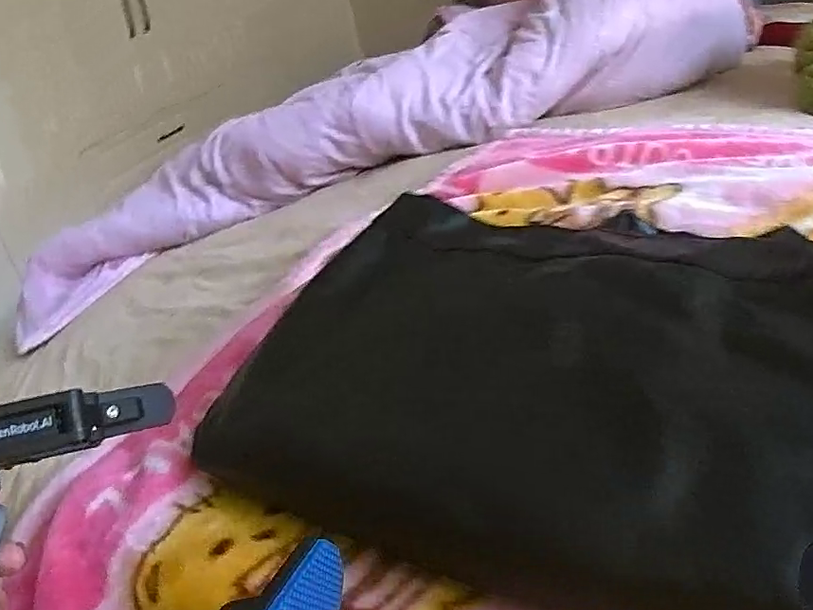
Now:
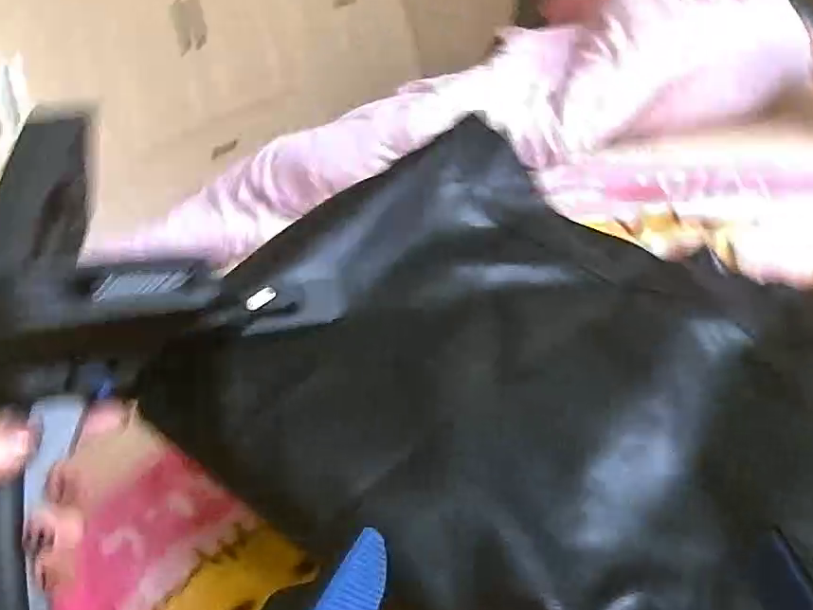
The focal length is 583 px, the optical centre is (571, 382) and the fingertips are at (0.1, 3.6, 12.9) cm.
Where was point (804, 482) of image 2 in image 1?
[704, 414]
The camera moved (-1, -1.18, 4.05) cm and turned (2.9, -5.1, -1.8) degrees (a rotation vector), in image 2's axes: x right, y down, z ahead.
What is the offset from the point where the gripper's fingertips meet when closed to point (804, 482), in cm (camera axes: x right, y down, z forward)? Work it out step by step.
Match in image 1: (704, 414)
Lens distortion: too large to triangulate
Depth by eye ≈ 18.9 cm
Right of the camera ≈ 8.1 cm
Down from the camera ≈ 3.5 cm
From the fingertips = (right, down, depth) − fingertips = (8.1, 3.5, 18.9) − (0.1, 3.6, 12.9) = (8.0, -0.1, 6.0) cm
If I closed now, would that point be between the fingertips? no
